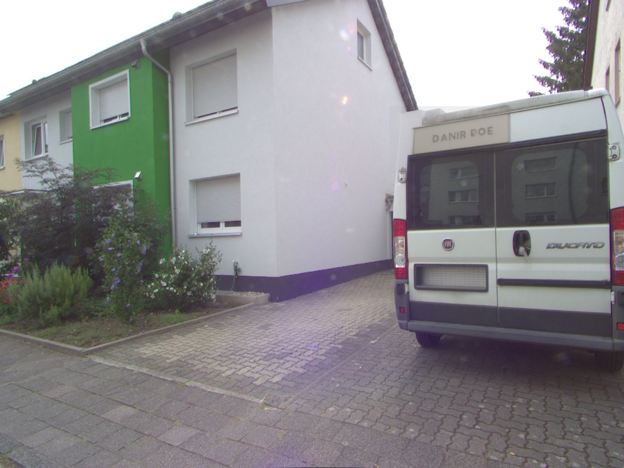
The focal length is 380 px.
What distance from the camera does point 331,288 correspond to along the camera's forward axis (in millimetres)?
9728

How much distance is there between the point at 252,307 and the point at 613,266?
588 centimetres

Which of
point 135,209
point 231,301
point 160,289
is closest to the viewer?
point 160,289

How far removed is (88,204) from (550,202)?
847 centimetres

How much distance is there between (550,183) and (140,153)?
29.6 ft

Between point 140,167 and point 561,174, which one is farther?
point 140,167

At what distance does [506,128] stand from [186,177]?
7771 millimetres

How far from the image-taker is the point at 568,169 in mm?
3205

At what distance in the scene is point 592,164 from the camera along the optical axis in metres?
3.08

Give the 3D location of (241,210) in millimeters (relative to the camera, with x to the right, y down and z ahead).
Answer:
(-1561, -508, 8581)

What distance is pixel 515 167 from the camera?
3387 millimetres

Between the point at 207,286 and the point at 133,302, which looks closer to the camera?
the point at 133,302

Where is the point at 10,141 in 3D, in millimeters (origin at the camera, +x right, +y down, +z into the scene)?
(-11175, -3279, 14514)

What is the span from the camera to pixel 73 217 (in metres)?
8.17

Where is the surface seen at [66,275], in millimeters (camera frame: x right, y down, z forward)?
(-4207, 695, 6629)

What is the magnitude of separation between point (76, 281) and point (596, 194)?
25.0 feet

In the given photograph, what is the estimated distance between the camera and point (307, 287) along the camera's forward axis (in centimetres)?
893

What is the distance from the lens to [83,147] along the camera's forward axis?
10.9m

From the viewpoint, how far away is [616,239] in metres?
2.97

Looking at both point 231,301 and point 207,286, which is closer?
point 207,286

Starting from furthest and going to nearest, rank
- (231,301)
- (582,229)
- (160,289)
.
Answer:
1. (231,301)
2. (160,289)
3. (582,229)

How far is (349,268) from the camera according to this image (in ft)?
35.6

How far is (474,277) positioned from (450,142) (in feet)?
4.19
